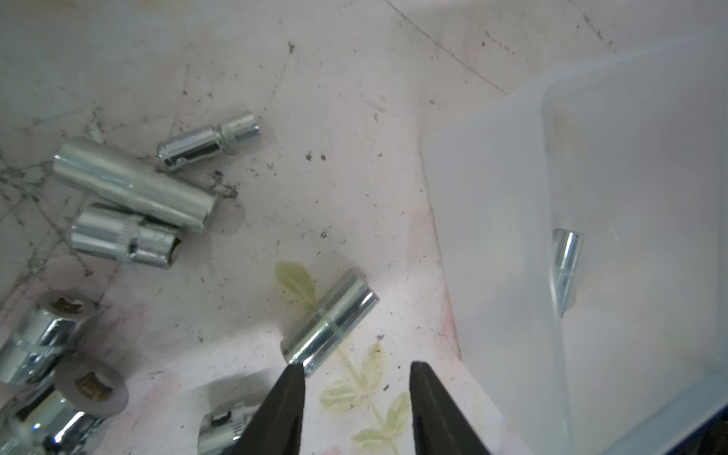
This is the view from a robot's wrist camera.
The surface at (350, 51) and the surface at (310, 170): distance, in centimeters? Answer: 5.4 cm.
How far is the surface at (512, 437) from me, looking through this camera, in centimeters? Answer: 19.5 cm.
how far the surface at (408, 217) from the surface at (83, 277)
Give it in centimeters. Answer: 14.1 cm.
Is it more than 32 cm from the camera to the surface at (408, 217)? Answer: No.
